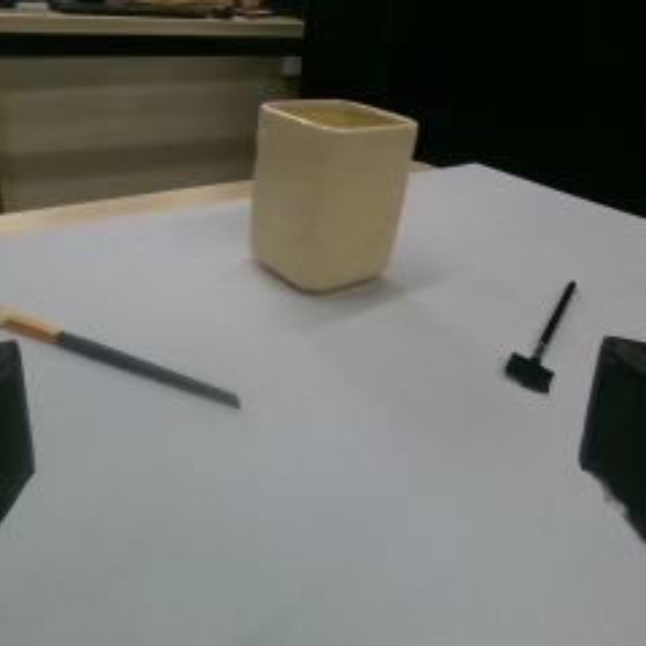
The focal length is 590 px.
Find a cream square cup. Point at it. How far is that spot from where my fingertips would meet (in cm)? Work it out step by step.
Where the fingertips would meet: at (298, 362), depth ≈ 11.4 cm
Cream square cup: at (329, 189), depth ≈ 35.0 cm
Forward = object depth − fingertip depth = 35.0 − 11.4 = 23.6 cm
Right of the fingertips ≈ 3.9 cm
Down from the fingertips ≈ -8.8 cm
Straight-line distance = √(forward² + right² + down²) = √(23.6² + 3.9² + (-8.8)²) = 25.5 cm
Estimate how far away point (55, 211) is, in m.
0.55
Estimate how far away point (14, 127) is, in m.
1.46
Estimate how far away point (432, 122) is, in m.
1.41
